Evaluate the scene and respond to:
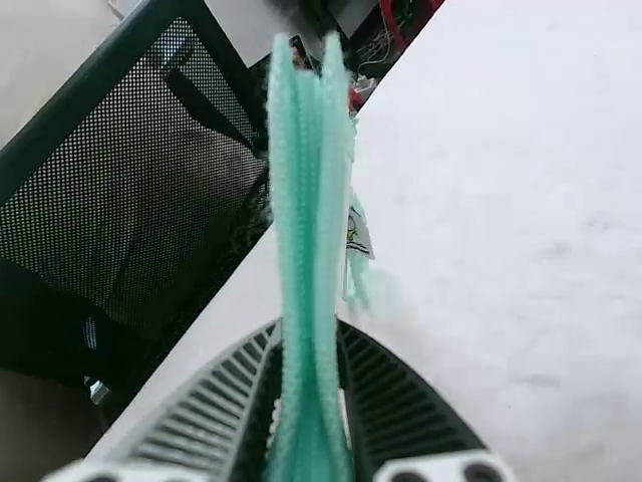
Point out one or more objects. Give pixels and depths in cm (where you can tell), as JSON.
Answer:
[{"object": "small tag", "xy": [358, 232]}, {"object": "pouch", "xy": [307, 181], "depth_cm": 12.9}, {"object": "dark perforated mesh panel", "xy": [120, 200]}]

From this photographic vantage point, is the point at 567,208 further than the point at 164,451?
Yes

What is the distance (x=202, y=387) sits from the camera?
12.0cm

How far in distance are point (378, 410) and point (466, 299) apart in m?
0.137

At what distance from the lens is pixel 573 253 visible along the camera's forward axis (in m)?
0.218

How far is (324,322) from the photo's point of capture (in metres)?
0.127

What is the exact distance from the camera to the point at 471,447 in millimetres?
101

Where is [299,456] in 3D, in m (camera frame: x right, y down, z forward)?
(-0.003, 0.058, 0.122)

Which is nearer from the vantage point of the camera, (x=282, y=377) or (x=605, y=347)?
(x=282, y=377)

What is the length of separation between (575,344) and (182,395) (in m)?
0.165

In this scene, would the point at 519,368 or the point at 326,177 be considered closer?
the point at 326,177

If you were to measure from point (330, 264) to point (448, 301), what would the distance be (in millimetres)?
130

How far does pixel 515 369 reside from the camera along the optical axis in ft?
0.667

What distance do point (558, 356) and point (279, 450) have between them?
0.138 m

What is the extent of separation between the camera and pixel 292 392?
4.82 inches

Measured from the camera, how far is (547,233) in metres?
0.231

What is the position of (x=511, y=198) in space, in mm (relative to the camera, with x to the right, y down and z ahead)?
(112, -21, 256)

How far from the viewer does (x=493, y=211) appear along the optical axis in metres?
0.259
